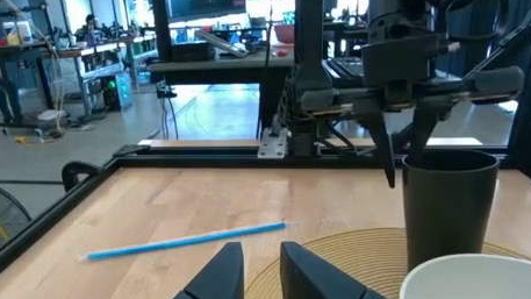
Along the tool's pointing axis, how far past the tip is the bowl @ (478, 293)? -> Still 164 mm.
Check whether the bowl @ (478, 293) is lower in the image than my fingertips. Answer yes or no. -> Yes.
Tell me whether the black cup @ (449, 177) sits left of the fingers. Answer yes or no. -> no
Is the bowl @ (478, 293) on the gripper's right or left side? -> Should be right.
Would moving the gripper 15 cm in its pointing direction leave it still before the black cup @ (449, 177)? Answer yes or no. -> yes
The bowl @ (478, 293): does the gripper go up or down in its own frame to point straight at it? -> In gripper coordinates, pointing straight at the bowl @ (478, 293) requires the gripper to move down.
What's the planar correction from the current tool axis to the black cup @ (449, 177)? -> Go 176 mm to the right and 41 mm down.
